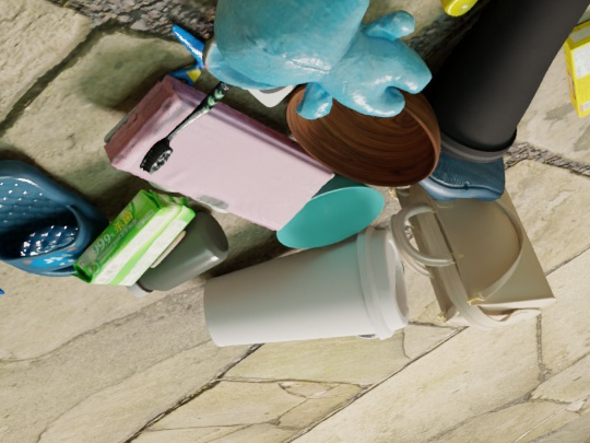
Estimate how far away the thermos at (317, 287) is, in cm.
117.1
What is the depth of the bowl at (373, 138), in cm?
93.4
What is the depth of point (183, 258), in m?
1.032
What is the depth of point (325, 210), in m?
1.068
